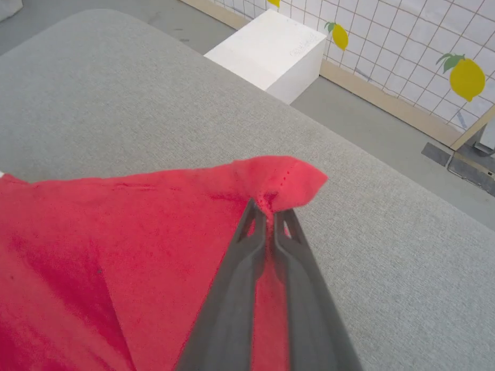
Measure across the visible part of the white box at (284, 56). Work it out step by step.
True size ≈ 29.2 cm
Edges: (238, 30), (318, 76)
Size in the image = √((318 − 238)² + (76 − 30)²) = 92 px
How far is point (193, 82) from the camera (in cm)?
38.2
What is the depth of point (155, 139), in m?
0.325
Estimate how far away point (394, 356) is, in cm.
22.3
